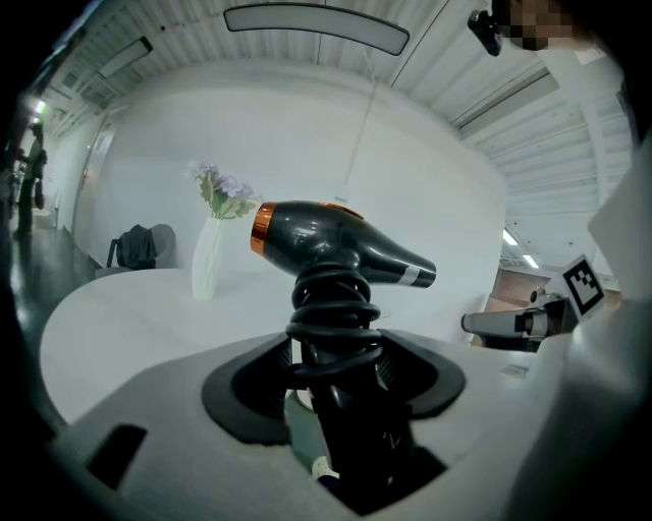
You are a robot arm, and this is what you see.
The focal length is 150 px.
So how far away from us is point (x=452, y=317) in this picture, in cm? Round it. About 121 cm from the camera.
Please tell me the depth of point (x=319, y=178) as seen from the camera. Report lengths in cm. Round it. 93 cm.
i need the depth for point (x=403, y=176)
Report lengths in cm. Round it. 100 cm, roughly.
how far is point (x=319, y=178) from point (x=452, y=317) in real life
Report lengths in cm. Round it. 170 cm
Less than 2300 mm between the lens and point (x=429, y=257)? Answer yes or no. Yes
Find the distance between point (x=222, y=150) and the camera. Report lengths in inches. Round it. Roughly 32 in from the viewpoint.
